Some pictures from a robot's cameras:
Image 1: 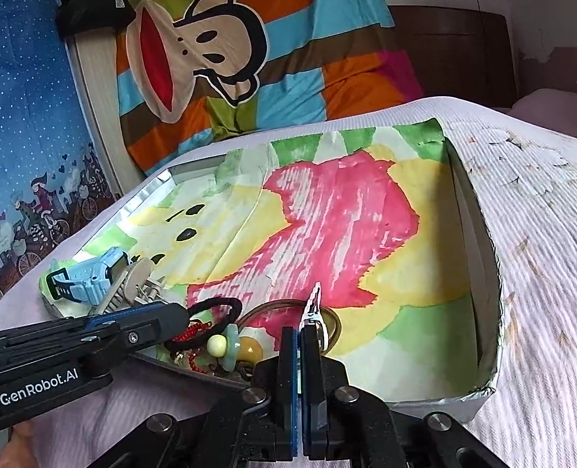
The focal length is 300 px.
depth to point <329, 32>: 108.7 cm
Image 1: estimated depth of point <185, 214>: 32.4 cm
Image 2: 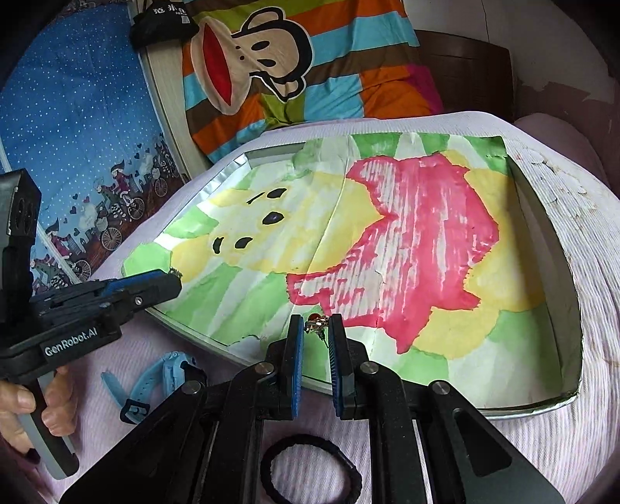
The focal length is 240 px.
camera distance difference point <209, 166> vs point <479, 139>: 108.5 cm
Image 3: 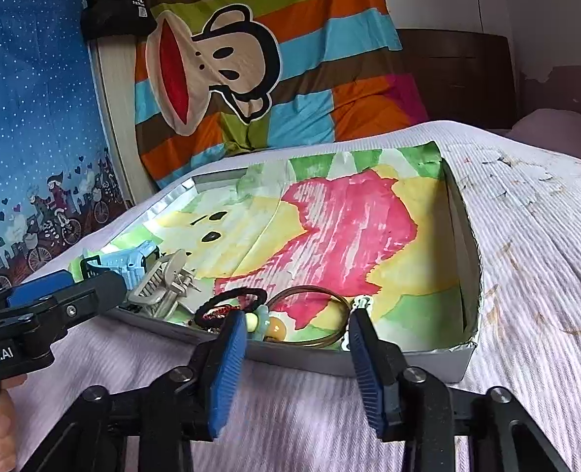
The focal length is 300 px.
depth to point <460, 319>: 15.5 cm
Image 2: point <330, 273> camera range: 17.4 cm
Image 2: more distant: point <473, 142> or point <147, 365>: point <473, 142>
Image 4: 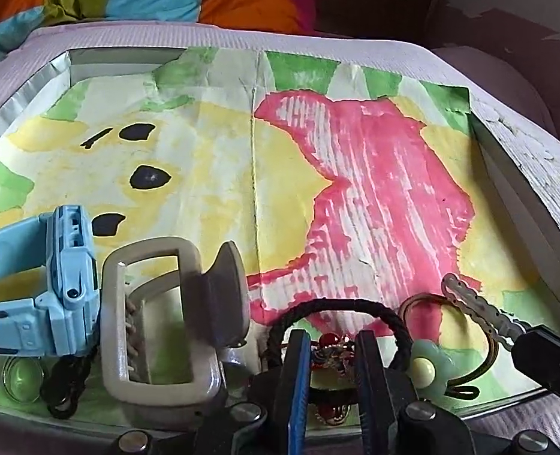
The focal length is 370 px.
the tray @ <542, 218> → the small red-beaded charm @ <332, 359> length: 18.2 cm
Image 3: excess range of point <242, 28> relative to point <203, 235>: 91.5 cm
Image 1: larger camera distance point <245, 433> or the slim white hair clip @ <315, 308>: the slim white hair clip @ <315, 308>
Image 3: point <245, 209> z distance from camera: 36.1 cm
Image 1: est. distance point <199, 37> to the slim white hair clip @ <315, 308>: 146.4 cm
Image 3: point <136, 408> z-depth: 6.5 cm
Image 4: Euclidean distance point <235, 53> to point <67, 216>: 19.2 cm
